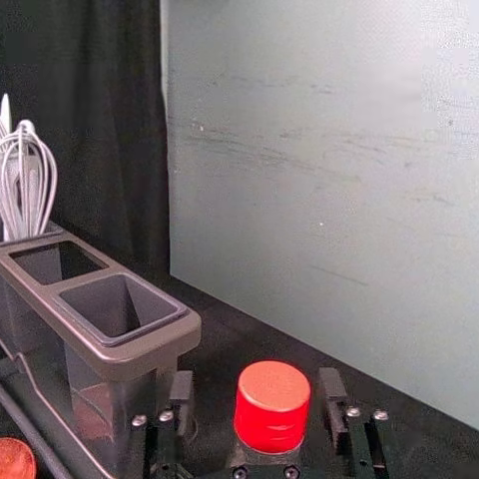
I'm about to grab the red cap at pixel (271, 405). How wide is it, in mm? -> 29 mm
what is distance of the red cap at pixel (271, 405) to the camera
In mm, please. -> 146 mm
